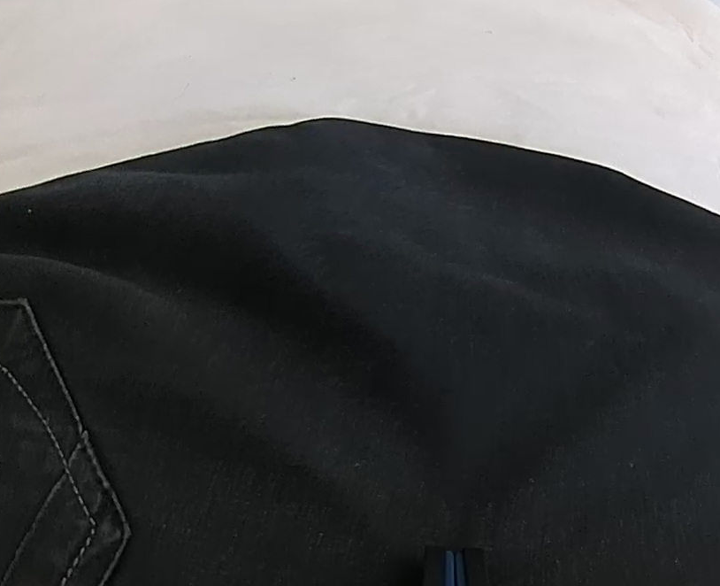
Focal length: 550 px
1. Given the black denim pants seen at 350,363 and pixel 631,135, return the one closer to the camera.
The black denim pants seen at 350,363
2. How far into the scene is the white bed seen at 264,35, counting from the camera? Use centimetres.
27.3 cm
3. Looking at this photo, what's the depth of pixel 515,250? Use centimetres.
17.3 cm
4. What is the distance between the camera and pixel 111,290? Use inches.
5.8 in
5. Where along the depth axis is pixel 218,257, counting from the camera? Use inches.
6.2 in
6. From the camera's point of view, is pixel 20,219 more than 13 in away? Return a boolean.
False
